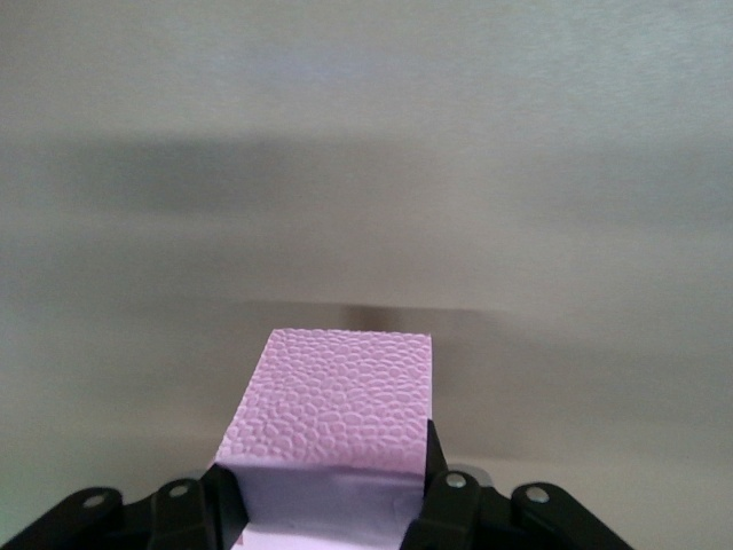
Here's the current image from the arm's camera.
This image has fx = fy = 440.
- distant one of the surface at (401,403), the surface at (157,391): surface at (157,391)
- farther item, the surface at (88,386) vs the surface at (386,366): surface at (88,386)
- distance from camera to the surface at (365,24) (centimeters): 16
- camera depth of the surface at (385,355) (centimeters): 15
- spatial distance the surface at (365,24) to the surface at (157,391) (centimeters): 20
- the surface at (407,375) depth estimate (centimeters): 14
